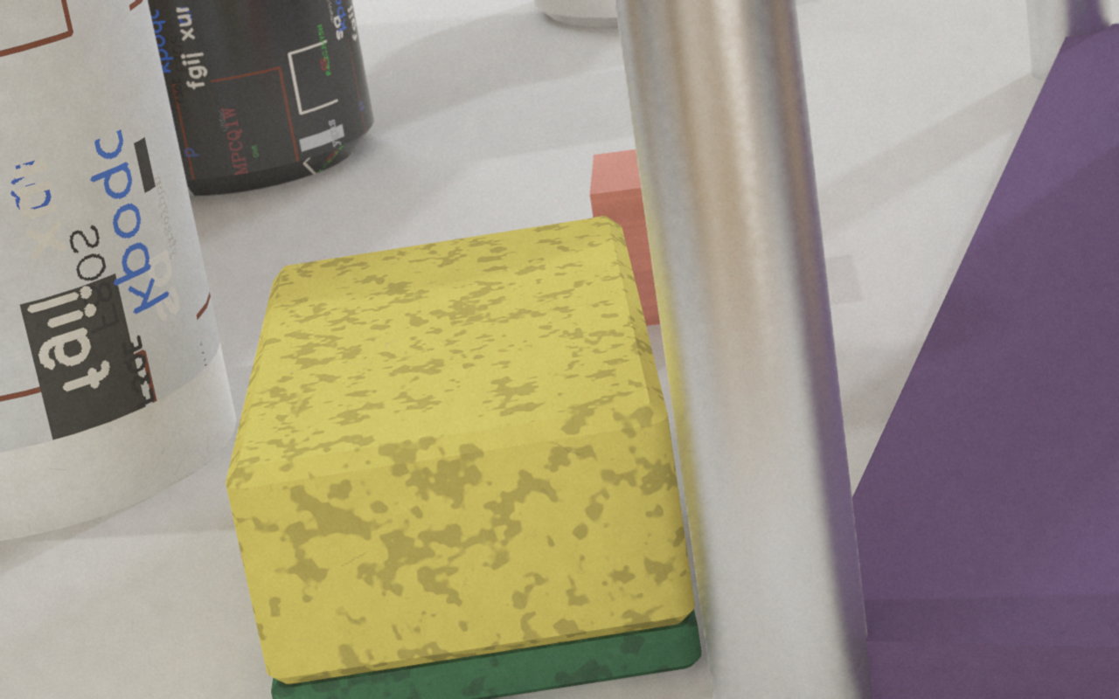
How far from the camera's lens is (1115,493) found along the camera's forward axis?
29.5 centimetres

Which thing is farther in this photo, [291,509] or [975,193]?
[975,193]

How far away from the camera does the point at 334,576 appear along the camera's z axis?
11.10 inches

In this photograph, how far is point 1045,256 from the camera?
38.4cm

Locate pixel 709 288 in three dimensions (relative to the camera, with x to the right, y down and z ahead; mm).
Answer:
(16, -7, 246)

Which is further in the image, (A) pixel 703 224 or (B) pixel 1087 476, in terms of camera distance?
(B) pixel 1087 476

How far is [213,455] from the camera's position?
383mm

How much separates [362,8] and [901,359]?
0.393m

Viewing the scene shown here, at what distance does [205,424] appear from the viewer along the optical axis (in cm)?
38.1

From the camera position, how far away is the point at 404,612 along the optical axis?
0.284m

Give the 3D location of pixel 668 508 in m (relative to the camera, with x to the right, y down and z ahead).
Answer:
(0.014, 0.020, 0.281)

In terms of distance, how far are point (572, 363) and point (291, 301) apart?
0.060m

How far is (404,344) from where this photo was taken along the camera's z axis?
0.312 metres

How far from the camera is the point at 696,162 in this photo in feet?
0.791

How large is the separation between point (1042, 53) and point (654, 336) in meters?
0.168

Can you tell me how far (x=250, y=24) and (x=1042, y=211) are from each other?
20.4 centimetres

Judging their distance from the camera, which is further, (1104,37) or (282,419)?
(1104,37)
